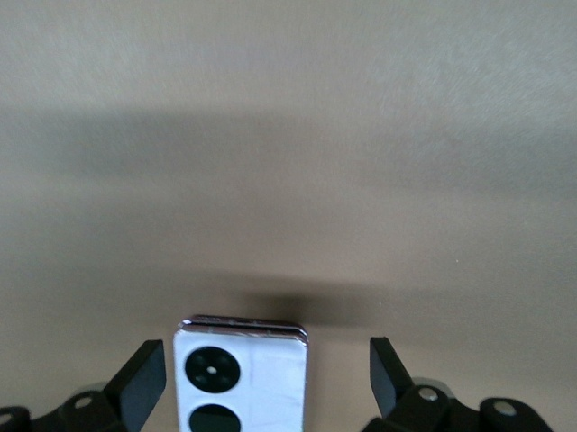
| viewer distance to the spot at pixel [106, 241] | 7.5 in |
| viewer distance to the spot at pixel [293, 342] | 7.2 in |
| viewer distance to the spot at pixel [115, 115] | 6.6 in |
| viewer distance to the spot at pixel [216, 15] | 6.0 in |
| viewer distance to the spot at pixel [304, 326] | 7.8 in |
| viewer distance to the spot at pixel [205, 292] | 7.7 in |
